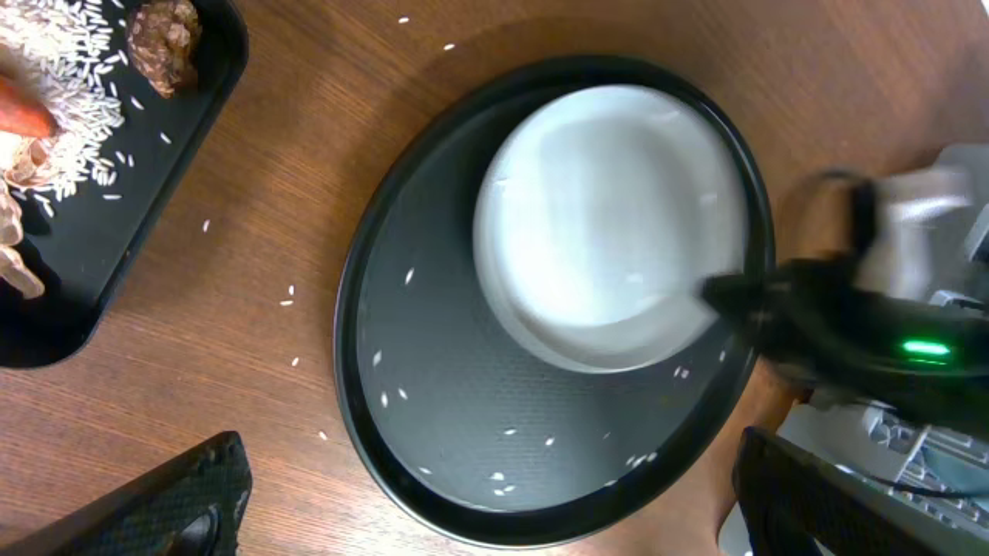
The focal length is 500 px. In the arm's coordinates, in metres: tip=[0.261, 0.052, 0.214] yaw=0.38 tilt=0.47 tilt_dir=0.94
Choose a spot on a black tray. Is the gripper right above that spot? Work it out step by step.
Black tray: pixel (81, 246)
Where the gripper would land: (347, 262)
Offset right in the picture ≈ -0.127 m
Offset up in the picture ≈ 0.014 m
Picture right, in the arm's axes = (cos(yaw), sin(yaw)) = (cos(0.38), sin(0.38)) = (0.929, 0.371)
Picture up, in the arm's axes = (-sin(yaw), cos(yaw)) = (-0.371, 0.929)
Move = offset right · picture right + offset up · picture up = -0.127 · (0.929, 0.371) + 0.014 · (-0.371, 0.929) = (-0.123, -0.034) m
Target = tip + move = (0.261, 0.052) + (-0.123, -0.034) = (0.138, 0.018) m
Distance to move = √((-0.123)² + (-0.034)²) = 0.128 m
Lined up (within 0.02 m)? 0.128 ≥ 0.02, so no
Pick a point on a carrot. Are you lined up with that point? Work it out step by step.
Carrot: pixel (25, 116)
Where the gripper would land: (347, 262)
Offset right in the picture ≈ -0.134 m
Offset up in the picture ≈ 0.073 m
Picture right, in the arm's axes = (cos(yaw), sin(yaw)) = (cos(0.38), sin(0.38)) = (0.929, 0.371)
Picture up, in the arm's axes = (-sin(yaw), cos(yaw)) = (-0.371, 0.929)
Move = offset right · picture right + offset up · picture up = -0.134 · (0.929, 0.371) + 0.073 · (-0.371, 0.929) = (-0.152, 0.018) m
Target = tip + move = (0.261, 0.052) + (-0.152, 0.018) = (0.109, 0.070) m
Distance to move = √((-0.152)² + 0.018²) = 0.153 m
Lined up (within 0.02 m)? 0.153 ≥ 0.02, so no
